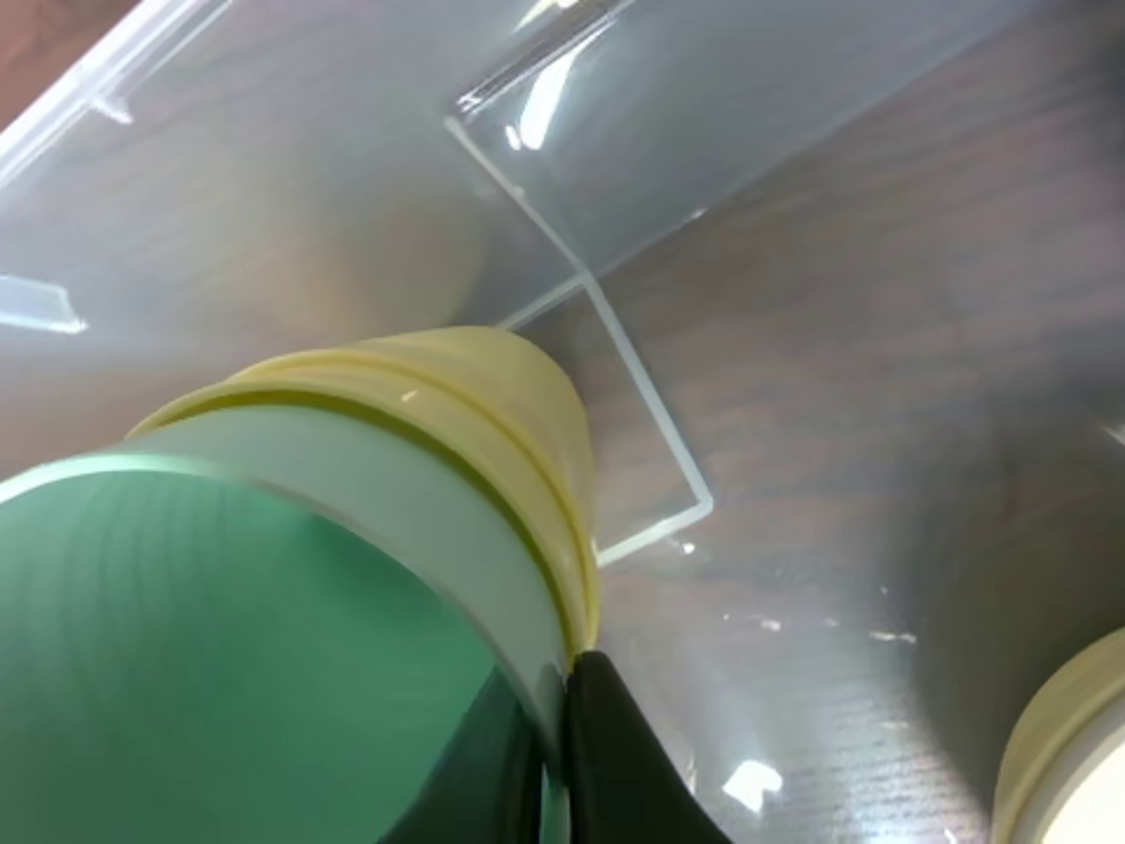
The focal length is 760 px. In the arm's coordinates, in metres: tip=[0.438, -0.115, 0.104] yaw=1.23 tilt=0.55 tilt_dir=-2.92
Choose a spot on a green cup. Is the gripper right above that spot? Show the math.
Green cup: at (191, 669)
Where the gripper would land: (667, 554)
Offset right in the image ≈ -0.063 m
Offset up in the image ≈ -0.006 m
Image right, in the arm's axes = (cos(yaw), sin(yaw)) = (cos(1.23), sin(1.23)) = (0.334, 0.942)
Image up, in the arm's axes = (-sin(yaw), cos(yaw)) = (-0.942, 0.334)
Move = offset right × image right + offset up × image up = -0.063 × (0.334, 0.942) + (-0.006) × (-0.942, 0.334) = (-0.015, -0.061) m
Target = tip + move = (0.438, -0.115) + (-0.015, -0.061) = (0.423, -0.176) m
Length of the move = √((-0.015)² + (-0.061)²) = 0.063 m
Lined up (within 0.02 m)? 0.063 ≥ 0.02, so no
